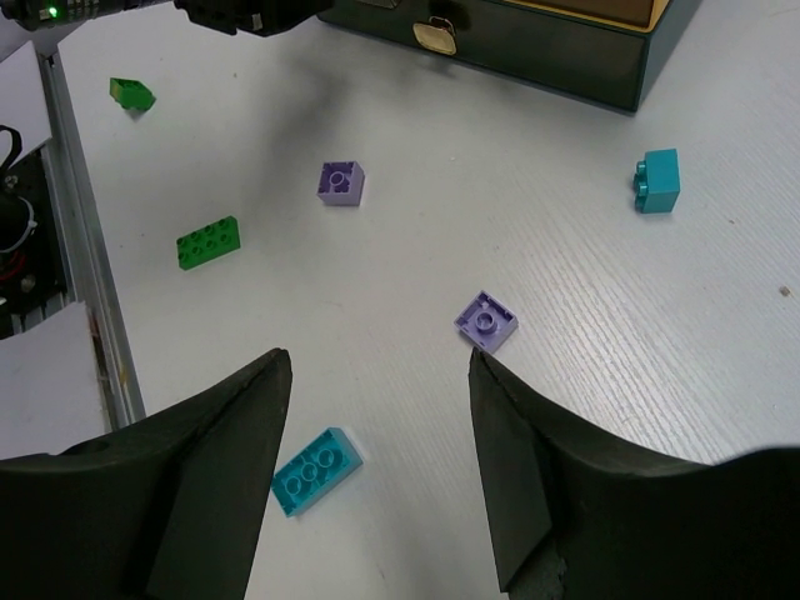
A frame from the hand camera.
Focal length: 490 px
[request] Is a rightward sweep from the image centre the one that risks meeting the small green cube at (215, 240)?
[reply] no
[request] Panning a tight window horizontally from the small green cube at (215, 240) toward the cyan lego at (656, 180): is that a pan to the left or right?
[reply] right
